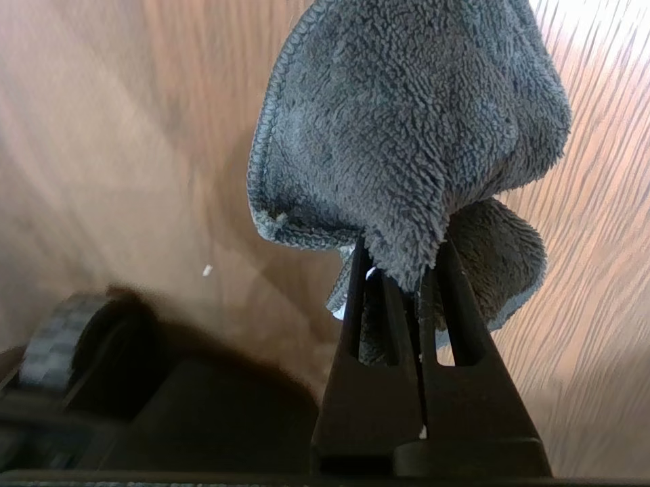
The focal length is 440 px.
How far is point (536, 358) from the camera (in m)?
0.479
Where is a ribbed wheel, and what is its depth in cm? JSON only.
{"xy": [68, 337], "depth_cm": 41.9}
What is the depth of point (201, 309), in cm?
50.4
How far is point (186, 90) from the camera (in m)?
0.349
